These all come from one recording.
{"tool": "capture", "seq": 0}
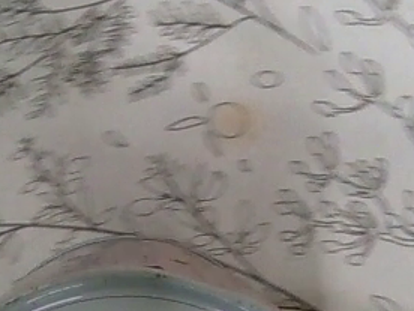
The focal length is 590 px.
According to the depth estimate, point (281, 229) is 14.6 centimeters from the camera.
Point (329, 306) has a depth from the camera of 14.6 centimeters.
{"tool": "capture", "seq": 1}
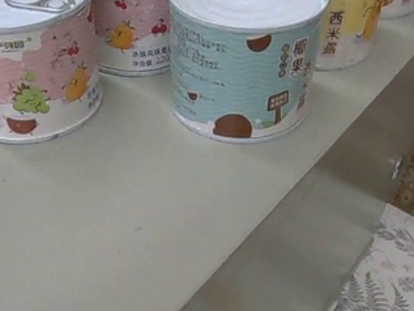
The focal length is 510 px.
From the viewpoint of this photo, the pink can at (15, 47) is 21.8 centimeters away.
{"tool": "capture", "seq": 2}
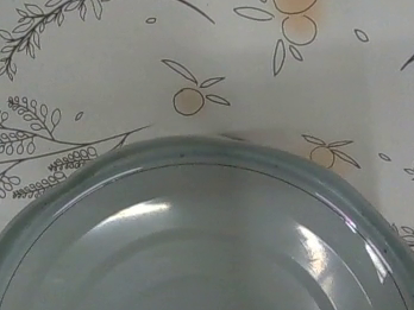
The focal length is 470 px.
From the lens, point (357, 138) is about 12.9 centimeters away.
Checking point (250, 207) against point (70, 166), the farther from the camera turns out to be point (70, 166).
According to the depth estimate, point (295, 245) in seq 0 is 14.6 centimeters from the camera.
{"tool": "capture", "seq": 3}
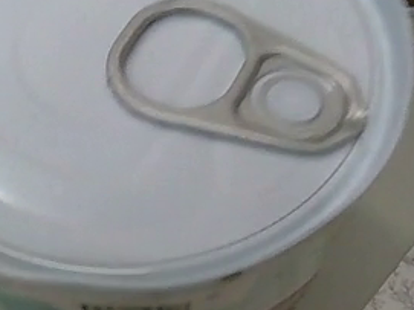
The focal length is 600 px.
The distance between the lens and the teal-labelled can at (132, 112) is 7.4 centimeters.
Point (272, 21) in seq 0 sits 14.9 centimeters from the camera.
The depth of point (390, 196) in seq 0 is 15.0 centimeters.
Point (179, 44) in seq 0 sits 14.6 centimeters from the camera.
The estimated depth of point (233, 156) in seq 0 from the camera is 14.6 centimeters.
